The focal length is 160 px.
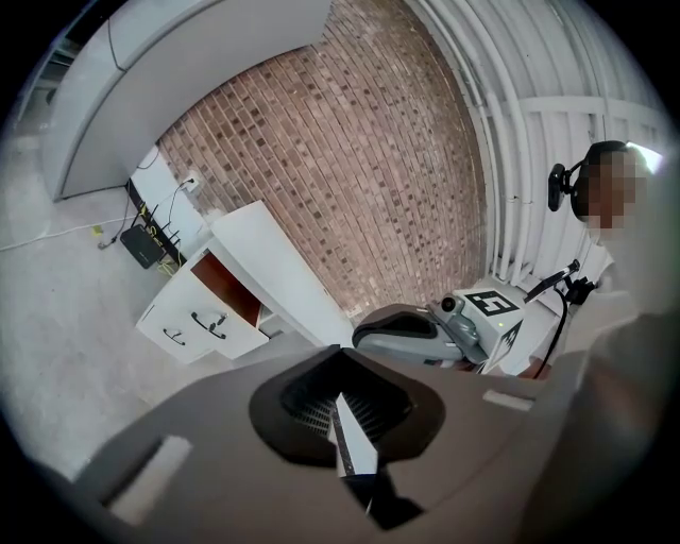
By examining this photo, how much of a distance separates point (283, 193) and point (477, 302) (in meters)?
1.02

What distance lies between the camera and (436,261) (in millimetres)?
1445

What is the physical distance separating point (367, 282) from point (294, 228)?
0.72m

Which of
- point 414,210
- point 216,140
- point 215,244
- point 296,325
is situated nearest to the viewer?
point 215,244

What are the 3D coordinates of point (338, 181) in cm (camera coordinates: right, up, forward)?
(-1.7, 55.1, 92.8)

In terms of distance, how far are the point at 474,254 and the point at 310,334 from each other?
198.6 cm

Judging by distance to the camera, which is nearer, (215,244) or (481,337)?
(481,337)

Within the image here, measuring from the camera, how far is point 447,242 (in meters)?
1.38

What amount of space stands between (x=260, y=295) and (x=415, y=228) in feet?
3.98

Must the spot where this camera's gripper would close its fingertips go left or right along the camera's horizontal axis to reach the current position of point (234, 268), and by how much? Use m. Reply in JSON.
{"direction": "left", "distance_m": 0.324}

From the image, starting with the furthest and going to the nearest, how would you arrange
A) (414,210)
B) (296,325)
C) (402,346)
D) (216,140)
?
(414,210) > (216,140) > (296,325) > (402,346)

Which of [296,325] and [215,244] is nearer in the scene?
[215,244]

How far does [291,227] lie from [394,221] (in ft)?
2.43

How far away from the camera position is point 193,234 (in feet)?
2.65

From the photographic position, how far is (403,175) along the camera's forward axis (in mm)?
1000

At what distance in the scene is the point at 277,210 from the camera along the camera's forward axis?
921mm

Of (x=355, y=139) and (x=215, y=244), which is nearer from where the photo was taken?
(x=215, y=244)

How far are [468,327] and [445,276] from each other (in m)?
1.77

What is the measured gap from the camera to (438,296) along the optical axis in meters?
1.71

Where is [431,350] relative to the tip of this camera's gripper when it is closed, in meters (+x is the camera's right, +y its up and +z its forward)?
(0.072, -0.017, 0.011)

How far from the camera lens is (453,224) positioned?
51.09 inches

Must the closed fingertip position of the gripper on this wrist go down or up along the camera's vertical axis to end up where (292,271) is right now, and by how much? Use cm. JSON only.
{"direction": "up", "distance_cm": 4.3}

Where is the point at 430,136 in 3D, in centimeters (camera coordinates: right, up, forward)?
(66.8, 99.2, 90.0)

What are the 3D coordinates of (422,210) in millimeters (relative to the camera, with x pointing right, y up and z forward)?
(646, 466, 1159)

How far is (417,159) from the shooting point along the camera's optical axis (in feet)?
3.17

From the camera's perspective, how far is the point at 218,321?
1.167 feet

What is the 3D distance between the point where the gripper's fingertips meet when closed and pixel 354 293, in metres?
1.27
